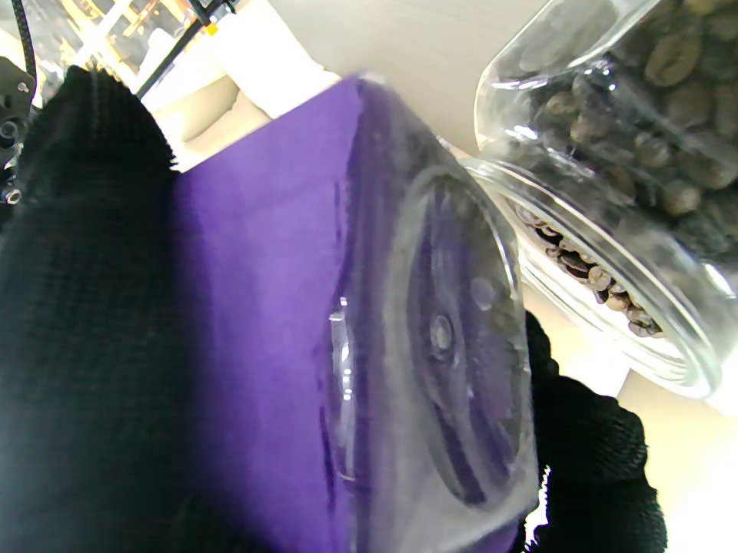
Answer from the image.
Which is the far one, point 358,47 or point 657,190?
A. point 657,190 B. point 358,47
B
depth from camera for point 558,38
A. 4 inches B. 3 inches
A
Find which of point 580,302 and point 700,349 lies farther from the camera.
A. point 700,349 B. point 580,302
B
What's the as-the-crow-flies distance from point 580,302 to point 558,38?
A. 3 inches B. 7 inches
A
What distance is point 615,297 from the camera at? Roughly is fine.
5 inches
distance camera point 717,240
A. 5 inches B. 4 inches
B
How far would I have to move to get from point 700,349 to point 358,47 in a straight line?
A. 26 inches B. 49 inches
A
